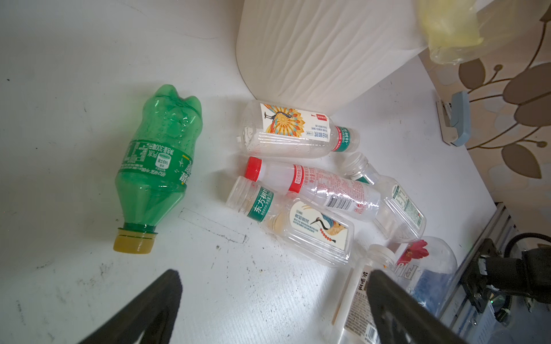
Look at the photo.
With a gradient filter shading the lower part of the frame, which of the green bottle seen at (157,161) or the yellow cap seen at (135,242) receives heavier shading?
the yellow cap
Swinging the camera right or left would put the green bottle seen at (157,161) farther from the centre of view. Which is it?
right
